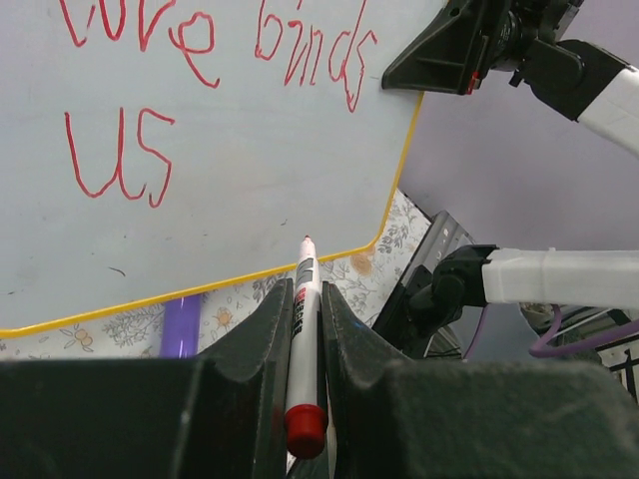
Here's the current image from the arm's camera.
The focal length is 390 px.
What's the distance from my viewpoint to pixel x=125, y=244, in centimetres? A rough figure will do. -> 25
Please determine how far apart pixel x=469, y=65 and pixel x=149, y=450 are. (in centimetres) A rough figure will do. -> 38
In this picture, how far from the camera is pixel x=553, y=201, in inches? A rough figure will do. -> 27
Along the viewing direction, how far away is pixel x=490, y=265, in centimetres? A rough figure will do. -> 47
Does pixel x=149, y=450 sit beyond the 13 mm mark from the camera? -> yep
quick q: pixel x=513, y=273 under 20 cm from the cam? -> nope
